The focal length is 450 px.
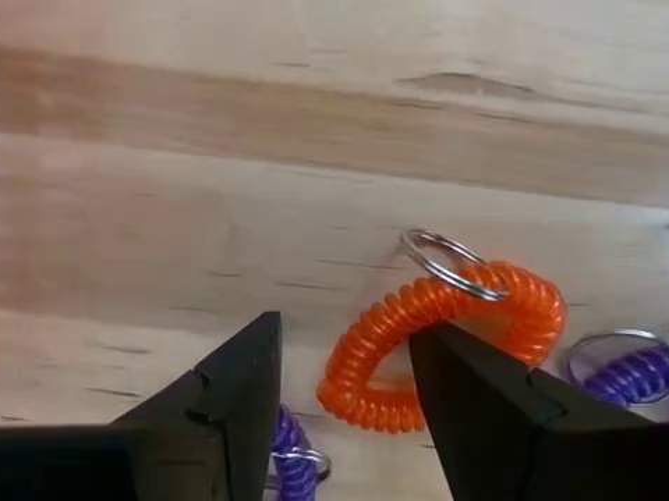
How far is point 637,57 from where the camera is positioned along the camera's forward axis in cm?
9.6

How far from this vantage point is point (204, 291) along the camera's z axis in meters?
0.108

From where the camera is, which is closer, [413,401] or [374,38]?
[374,38]

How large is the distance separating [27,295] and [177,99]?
61 mm

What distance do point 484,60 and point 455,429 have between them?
73 mm

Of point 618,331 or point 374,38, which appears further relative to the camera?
point 618,331

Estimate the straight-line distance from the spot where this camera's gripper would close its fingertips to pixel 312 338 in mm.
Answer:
11

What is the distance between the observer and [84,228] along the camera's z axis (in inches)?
4.01

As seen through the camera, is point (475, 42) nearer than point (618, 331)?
Yes

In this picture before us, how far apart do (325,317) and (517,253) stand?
0.048 meters

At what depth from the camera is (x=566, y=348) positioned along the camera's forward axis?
115 millimetres

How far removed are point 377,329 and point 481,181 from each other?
0.132 feet

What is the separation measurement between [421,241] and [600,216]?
41mm

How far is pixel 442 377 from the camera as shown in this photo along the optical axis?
0.087 metres

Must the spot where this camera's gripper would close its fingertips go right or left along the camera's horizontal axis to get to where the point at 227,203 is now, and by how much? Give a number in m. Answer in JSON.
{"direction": "left", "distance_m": 0.029}

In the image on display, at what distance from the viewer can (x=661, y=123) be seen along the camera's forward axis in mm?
100

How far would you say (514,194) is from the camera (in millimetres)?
103

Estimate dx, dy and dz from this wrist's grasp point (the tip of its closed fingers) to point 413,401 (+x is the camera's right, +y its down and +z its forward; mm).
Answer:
(15, 19, 5)

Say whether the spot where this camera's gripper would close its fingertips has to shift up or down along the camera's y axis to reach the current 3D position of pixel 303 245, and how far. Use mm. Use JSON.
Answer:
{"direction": "up", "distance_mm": 20}

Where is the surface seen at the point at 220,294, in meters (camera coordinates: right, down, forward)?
(-0.027, 0.011, 0.108)

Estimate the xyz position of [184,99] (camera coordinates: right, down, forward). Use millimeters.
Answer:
(-32, -32, 94)

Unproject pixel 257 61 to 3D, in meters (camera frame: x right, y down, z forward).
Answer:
(-0.016, -0.039, 0.093)

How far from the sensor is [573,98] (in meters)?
0.098

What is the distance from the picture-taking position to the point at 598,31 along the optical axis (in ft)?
0.308
